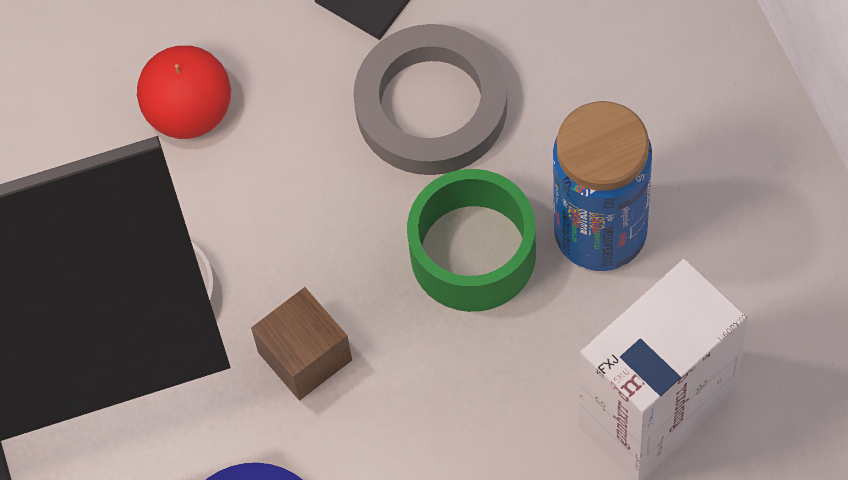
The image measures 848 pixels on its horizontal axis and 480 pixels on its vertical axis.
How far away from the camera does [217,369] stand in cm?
187.7

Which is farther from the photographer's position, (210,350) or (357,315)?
(357,315)

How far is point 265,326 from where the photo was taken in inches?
77.01

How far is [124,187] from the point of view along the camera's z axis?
159.3 cm

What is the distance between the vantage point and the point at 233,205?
2.049 meters

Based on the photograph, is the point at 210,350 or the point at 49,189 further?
the point at 210,350

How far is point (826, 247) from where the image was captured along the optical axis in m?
2.012

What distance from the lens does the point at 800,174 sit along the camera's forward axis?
6.682 feet

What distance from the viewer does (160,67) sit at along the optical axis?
2.028m

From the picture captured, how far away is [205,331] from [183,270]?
4.06 inches

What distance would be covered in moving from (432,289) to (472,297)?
3.2 centimetres

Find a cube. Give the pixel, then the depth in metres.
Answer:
[302, 343], 1.950 metres

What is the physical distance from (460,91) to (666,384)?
0.357 m

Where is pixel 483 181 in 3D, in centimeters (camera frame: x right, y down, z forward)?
(4.3, -4.2, 199.7)

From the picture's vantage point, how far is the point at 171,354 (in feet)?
6.002

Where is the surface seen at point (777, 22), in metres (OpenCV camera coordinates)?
(0.264, -0.162, 2.065)

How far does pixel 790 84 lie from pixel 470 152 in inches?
9.73

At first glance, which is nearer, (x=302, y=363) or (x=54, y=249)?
(x=54, y=249)
